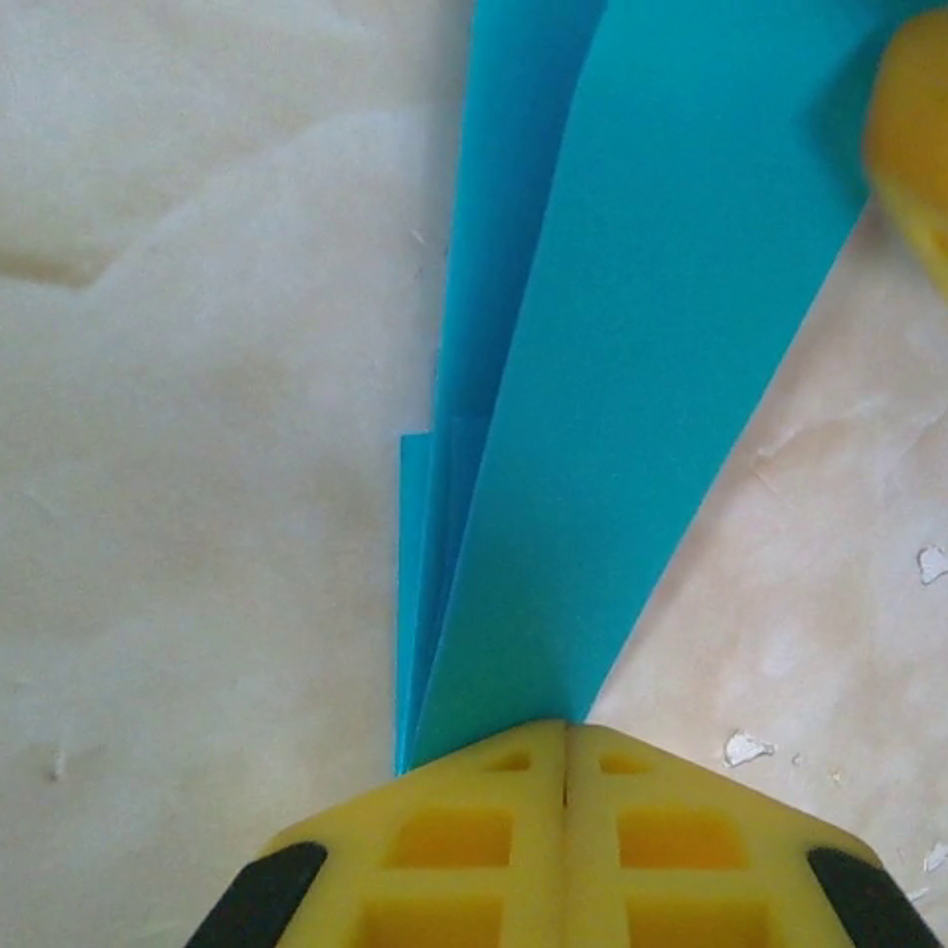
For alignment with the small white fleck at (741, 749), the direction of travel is right.
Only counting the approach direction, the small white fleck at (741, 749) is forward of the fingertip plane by 0.8in.
